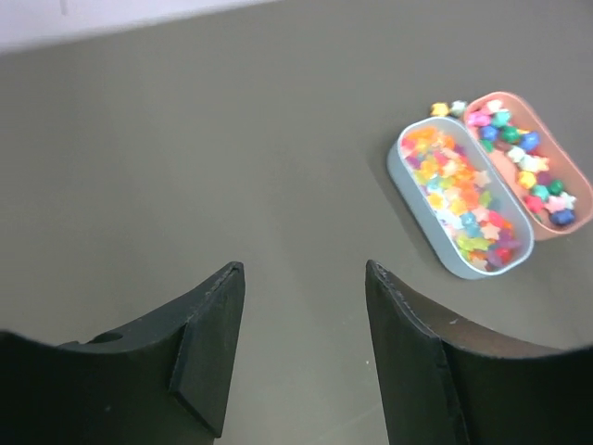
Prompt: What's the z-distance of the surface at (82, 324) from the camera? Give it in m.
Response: 0.338 m.

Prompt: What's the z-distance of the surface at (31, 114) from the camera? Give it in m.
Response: 0.400 m.

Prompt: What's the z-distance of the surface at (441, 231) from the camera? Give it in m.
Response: 0.393 m.

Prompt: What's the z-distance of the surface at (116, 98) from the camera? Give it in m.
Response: 0.422 m.

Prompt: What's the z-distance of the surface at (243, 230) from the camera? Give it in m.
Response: 0.393 m.

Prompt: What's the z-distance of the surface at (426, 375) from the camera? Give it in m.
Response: 0.073 m.

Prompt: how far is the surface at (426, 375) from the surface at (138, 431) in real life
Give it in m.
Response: 0.055 m.

